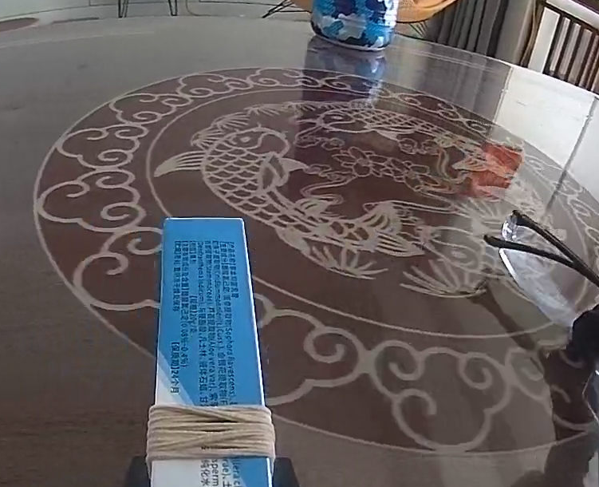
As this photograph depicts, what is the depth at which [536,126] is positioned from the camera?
1.394ft

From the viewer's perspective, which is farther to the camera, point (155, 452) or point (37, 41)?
point (37, 41)

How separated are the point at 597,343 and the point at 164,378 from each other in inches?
6.90

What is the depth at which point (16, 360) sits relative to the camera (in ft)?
0.450

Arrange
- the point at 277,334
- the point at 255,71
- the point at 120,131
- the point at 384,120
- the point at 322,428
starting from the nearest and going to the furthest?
the point at 322,428
the point at 277,334
the point at 120,131
the point at 384,120
the point at 255,71

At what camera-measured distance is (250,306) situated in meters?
0.109

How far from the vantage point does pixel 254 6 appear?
2.612 m

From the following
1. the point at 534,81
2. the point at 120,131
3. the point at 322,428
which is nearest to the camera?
the point at 322,428

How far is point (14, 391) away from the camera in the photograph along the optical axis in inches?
5.04

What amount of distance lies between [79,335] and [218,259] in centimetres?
6.7

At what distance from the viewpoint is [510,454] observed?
0.145m

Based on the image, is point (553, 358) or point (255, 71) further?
point (255, 71)

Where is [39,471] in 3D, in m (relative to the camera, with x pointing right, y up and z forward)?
(-0.071, -0.061, 0.110)

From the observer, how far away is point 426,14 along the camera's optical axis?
75.48 inches

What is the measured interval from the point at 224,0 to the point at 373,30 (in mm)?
2435

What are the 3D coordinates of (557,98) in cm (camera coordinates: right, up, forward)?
(33.8, 20.1, 55.7)

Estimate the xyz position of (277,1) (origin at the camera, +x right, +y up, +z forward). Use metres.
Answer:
(-0.061, 1.422, 2.627)

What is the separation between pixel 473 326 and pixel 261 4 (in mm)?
2818

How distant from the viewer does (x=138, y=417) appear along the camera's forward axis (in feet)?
0.429

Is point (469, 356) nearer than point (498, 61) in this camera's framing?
Yes

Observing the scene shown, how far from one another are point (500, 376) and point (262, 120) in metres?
0.204

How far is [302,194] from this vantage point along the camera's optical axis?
0.784 feet

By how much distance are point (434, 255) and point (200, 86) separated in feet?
0.684
